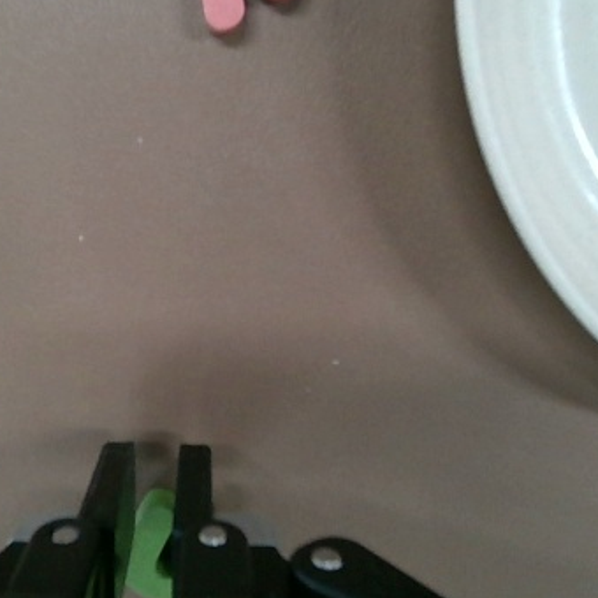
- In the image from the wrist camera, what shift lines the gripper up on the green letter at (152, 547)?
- 0.2 centimetres to the left and 1.4 centimetres down
